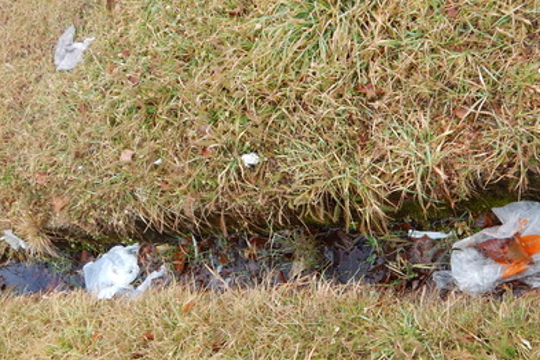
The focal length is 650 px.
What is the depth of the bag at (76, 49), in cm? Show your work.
Endpoints: (75, 30), (54, 65)
Real size ~ 16.9 cm
Apparent size = sqrt((75 - 54)**2 + (65 - 30)**2) = 41 px
Depth = focal length * real size / apparent size = 650 * 16.9 / 41 = 267.9 cm
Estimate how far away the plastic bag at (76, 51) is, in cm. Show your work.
Endpoints: (75, 30), (54, 65)
Real size ~ 16.9 cm
Apparent size = sqrt((75 - 54)**2 + (65 - 30)**2) = 41 px
Depth = focal length * real size / apparent size = 650 * 16.9 / 41 = 267.9 cm
